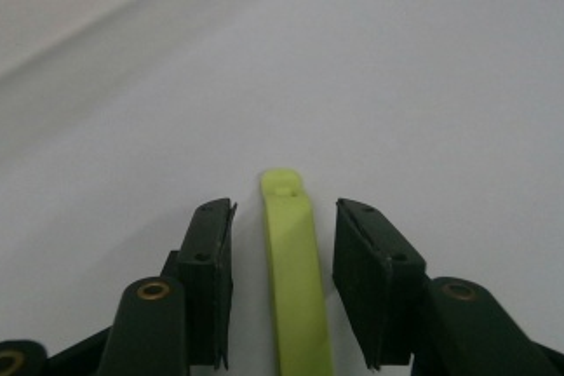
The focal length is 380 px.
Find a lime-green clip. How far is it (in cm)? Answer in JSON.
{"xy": [300, 317], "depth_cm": 9.8}
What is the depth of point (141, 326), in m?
0.060
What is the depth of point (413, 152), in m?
0.132
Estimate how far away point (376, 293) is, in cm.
7.3
